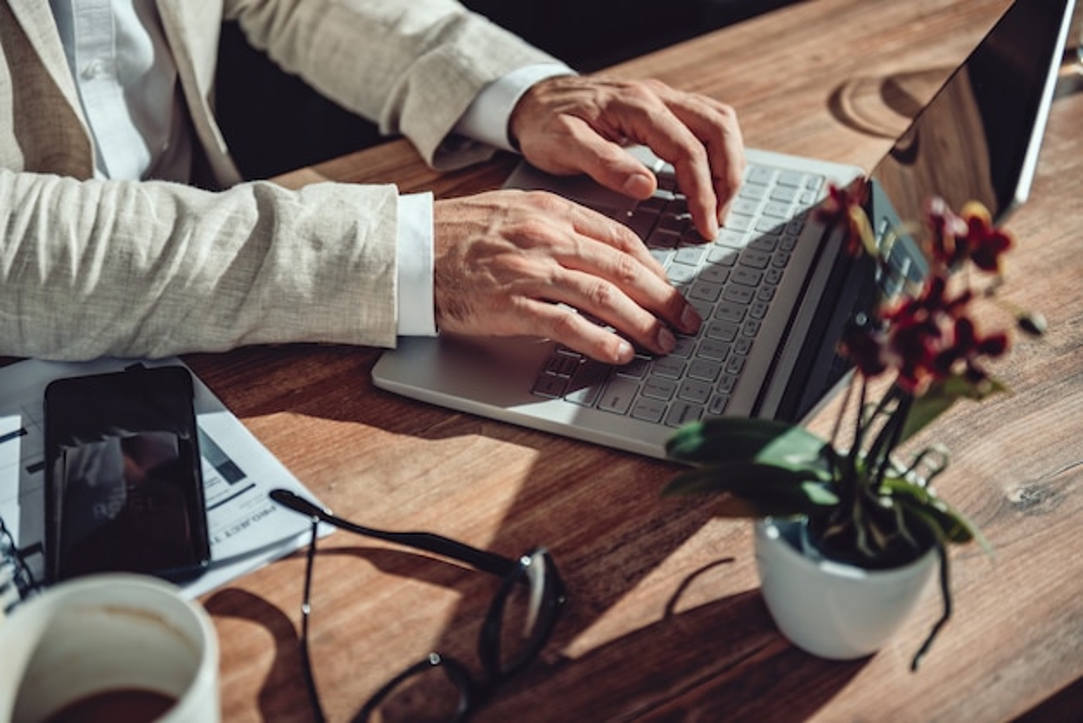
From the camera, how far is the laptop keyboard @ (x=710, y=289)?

Its depth is about 43.4 inches.

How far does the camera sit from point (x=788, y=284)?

The camera is 43.4 inches from point (x=788, y=284).

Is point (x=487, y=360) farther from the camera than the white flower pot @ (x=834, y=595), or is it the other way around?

Point (x=487, y=360) is the farther one.

